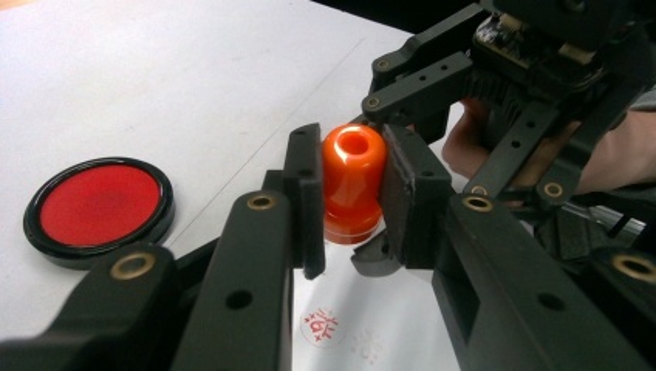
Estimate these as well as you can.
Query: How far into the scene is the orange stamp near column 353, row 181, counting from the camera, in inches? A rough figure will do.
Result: 4 in
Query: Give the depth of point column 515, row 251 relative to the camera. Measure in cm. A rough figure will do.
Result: 6 cm
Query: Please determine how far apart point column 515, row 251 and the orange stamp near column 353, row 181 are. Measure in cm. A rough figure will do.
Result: 5 cm
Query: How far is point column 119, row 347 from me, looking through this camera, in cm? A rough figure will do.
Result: 4 cm
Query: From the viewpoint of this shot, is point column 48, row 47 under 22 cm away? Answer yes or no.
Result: no
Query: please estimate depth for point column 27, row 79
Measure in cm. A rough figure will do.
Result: 25 cm
